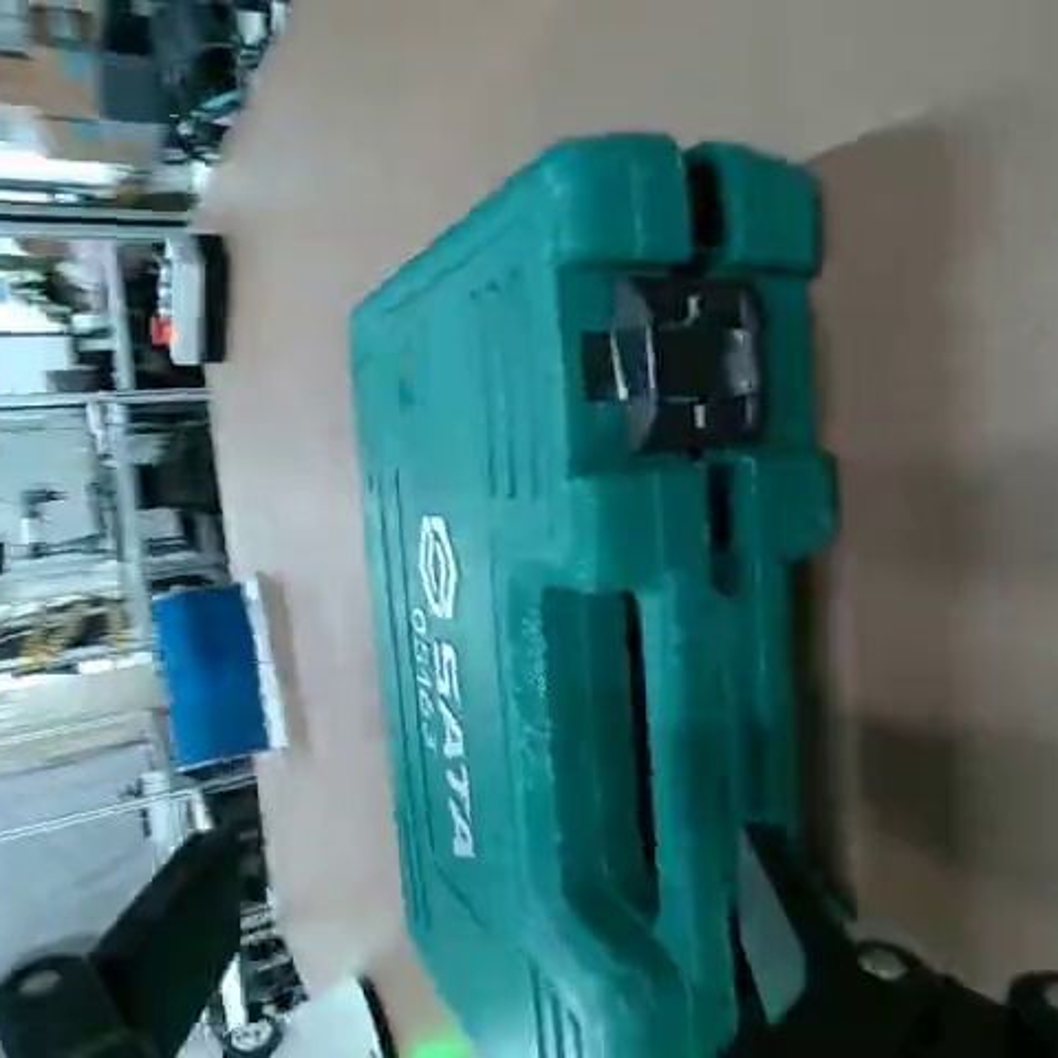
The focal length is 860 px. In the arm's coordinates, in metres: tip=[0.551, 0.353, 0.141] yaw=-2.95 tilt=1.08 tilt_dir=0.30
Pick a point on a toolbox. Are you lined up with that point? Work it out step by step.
Toolbox: at (600, 479)
Spot straight below the gripper: (987, 684)
Error right in the image ≈ -0.061 m
Error up in the image ≈ 0.053 m
Image right, in the arm's axes = (cos(yaw), sin(yaw)) = (cos(-2.95), sin(-2.95)) = (-0.982, -0.190)
Image up, in the arm's axes = (-sin(yaw), cos(yaw)) = (0.190, -0.982)
Move = error right * image right + error up * image up = -0.061 * (-0.982, -0.190) + 0.053 * (0.190, -0.982) = (0.070, -0.040) m
New position = tip + move = (0.551, 0.353) + (0.070, -0.040) = (0.621, 0.313) m
Distance to move = sqrt(0.070^2 + (-0.040)^2) = 0.081 m
Lined up (within 0.02 m)? 0.081 >= 0.02, so no
